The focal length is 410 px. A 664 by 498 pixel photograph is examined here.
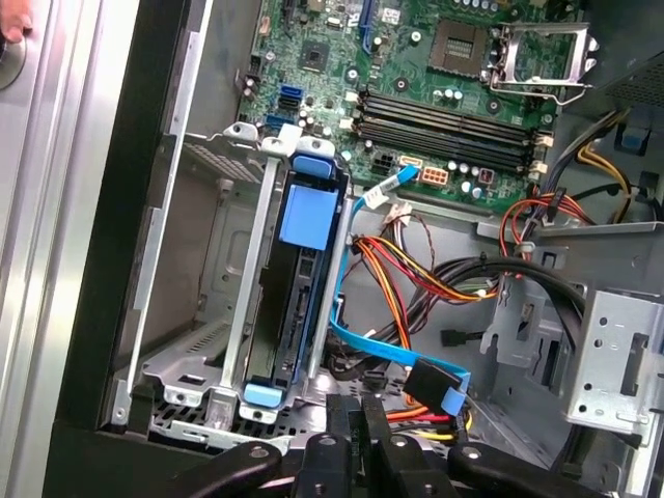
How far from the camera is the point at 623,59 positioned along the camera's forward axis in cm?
26.5

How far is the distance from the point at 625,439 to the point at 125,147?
0.257m

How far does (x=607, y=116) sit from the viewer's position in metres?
0.310

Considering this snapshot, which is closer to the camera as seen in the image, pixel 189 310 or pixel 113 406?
pixel 113 406

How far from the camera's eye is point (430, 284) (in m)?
0.267

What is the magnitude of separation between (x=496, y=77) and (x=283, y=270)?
245mm

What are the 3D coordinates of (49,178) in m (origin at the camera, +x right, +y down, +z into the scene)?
(-0.236, -0.063, 0.339)

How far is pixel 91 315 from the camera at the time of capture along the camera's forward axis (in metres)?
0.168

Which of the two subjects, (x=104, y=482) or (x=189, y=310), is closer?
(x=104, y=482)

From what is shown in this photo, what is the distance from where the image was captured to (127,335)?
0.572 ft

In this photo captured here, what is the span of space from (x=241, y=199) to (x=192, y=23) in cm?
17.5

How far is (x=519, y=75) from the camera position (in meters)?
0.320

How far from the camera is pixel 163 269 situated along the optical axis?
0.241 m

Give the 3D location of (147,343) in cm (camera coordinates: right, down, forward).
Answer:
(-10.3, 5.0, 22.8)

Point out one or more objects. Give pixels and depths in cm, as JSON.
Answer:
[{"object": "black plug", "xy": [436, 386], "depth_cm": 13.7}, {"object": "disk", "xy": [310, 219], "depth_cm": 18.4}]

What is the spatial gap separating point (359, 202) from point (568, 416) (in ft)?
0.547

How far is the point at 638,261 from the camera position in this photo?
204mm

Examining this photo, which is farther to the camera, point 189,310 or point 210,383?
point 189,310
